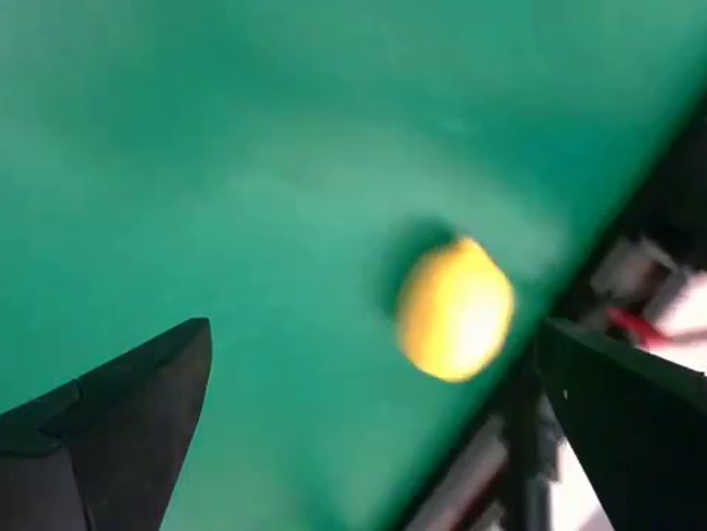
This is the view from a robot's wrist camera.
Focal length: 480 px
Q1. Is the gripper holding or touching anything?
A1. No, the gripper's jaws are open and nothing is between them.

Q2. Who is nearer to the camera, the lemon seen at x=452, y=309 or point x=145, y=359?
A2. point x=145, y=359

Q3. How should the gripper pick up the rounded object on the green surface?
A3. Close gently around its sides so it doesn't roll or get squashed.

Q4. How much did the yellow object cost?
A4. Can't tell from the photo.

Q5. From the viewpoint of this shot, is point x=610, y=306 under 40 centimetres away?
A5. yes

